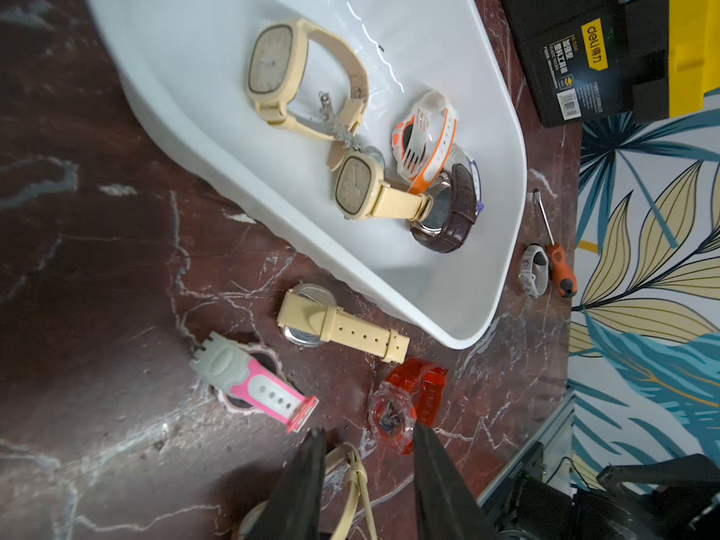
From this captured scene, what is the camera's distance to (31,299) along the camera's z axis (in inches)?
4.39

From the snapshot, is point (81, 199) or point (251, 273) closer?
point (81, 199)

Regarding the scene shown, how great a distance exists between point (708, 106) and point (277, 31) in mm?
704

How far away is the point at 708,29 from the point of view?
0.848ft

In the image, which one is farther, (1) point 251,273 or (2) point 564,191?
(2) point 564,191

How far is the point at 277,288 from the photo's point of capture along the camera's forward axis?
173mm

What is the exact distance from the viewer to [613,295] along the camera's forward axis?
576mm

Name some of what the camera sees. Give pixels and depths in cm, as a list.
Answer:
- brown-strap watch (450, 211): 18.7 cm
- orange-white watch (425, 135): 20.9 cm

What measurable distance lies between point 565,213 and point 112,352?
62.6cm

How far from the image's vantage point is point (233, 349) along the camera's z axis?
0.129 meters

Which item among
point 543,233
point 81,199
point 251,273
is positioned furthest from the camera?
point 543,233

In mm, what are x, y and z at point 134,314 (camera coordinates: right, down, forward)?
(-95, 18, 131)

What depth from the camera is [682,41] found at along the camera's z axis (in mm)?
268

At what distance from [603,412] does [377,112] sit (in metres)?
0.726

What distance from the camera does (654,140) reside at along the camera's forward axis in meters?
0.519

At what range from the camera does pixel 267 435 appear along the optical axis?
17.5 cm

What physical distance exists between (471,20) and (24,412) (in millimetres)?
266

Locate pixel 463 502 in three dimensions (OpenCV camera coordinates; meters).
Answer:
(0.022, 0.047, 0.064)
